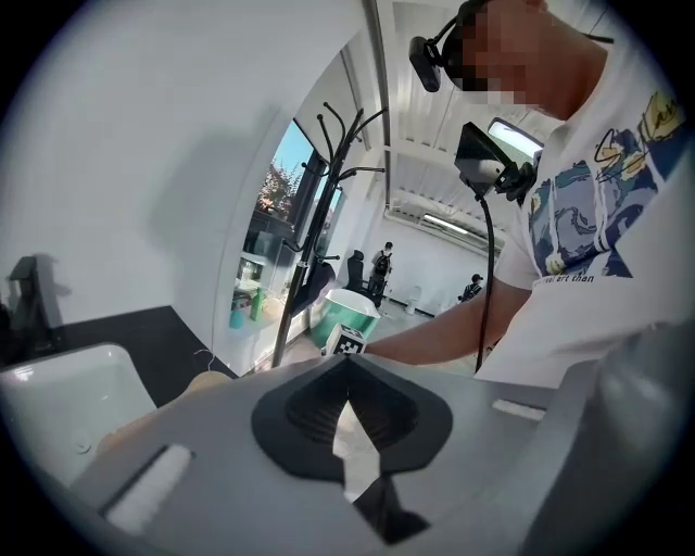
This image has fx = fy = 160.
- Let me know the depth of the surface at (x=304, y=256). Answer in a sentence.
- The surface at (x=304, y=256) lies at roughly 0.64 m from the camera.
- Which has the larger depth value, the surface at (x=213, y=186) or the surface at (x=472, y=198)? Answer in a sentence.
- Of the pair the surface at (x=213, y=186) and the surface at (x=472, y=198), the one farther out is the surface at (x=472, y=198).
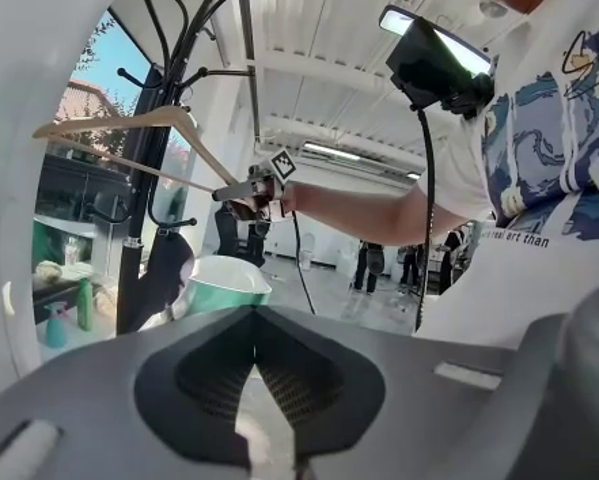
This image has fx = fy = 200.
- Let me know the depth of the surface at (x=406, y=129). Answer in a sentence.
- The surface at (x=406, y=129) lies at roughly 2.64 m from the camera.
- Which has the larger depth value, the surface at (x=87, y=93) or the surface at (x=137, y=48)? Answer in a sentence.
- Of the pair the surface at (x=87, y=93) and the surface at (x=137, y=48), the one farther out is the surface at (x=137, y=48).
